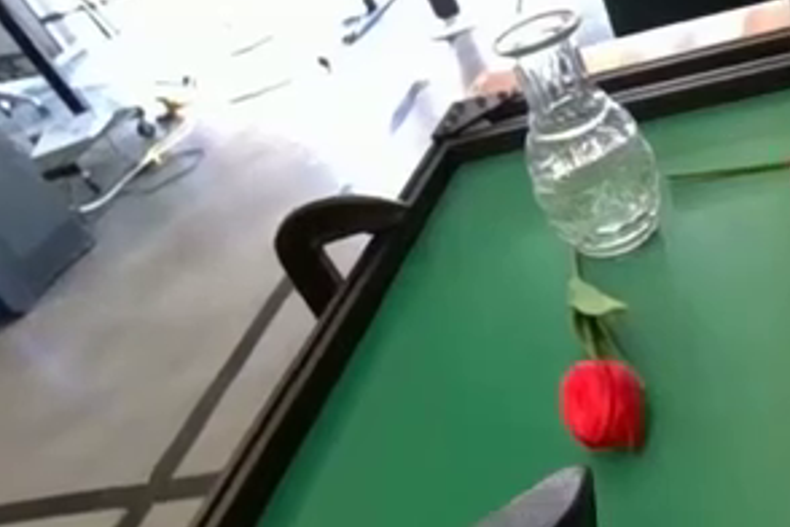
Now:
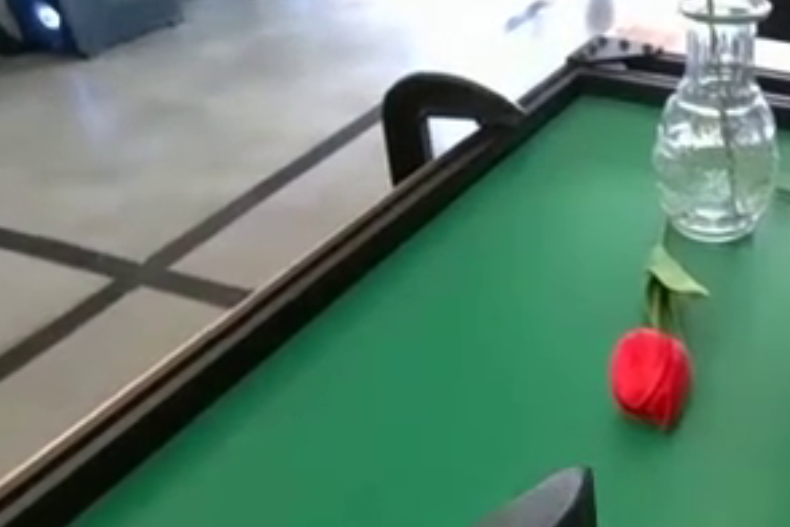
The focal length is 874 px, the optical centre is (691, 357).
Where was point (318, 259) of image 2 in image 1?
[265, 422]
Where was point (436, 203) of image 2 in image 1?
[361, 319]
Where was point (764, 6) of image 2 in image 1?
[573, 18]
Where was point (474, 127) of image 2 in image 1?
[368, 237]
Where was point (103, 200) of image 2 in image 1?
[89, 438]
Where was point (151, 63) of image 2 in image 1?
[83, 293]
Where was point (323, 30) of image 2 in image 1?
[230, 196]
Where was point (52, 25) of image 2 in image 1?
out of view
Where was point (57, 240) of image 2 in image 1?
[62, 493]
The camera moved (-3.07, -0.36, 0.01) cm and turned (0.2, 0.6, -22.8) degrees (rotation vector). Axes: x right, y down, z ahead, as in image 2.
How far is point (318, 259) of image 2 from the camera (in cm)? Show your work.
Same point in image 1: (265, 422)
Lens distortion: small
Without the rotation = (265, 422) rotated by (-0.2, -0.6, 22.8) degrees = (261, 252)
Shift in x = 261 - 318 = -57 px
Pixels from centre = 261 - 691 = -430 px
Depth = (focal length × move right - pixels from centre × move ahead) / shift = (874 × (-3.07) - (-430) × 0.01) / (-57) = (-2683.18 - (-4.3)) / (-57) = -2678.88 / (-57) = 47.0 cm
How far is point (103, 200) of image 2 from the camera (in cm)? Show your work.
Same point in image 1: (89, 438)
Lens distortion: too large to triangulate
Estimated depth ≈ 220.5 cm
